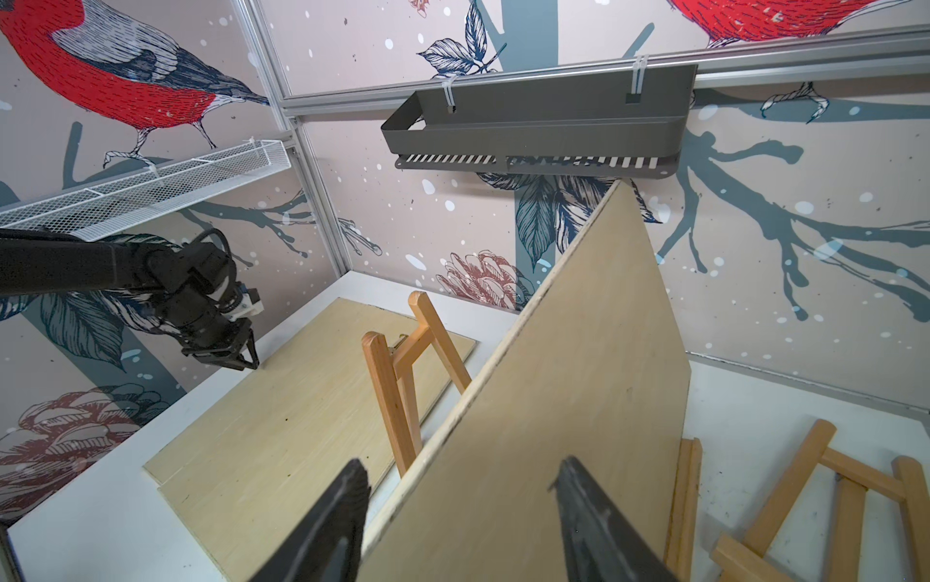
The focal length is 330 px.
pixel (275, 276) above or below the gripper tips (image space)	above
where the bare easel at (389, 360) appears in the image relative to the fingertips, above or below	above
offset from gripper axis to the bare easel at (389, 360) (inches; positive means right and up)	(-2.9, -4.5)
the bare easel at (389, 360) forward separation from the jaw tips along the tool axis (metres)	0.193
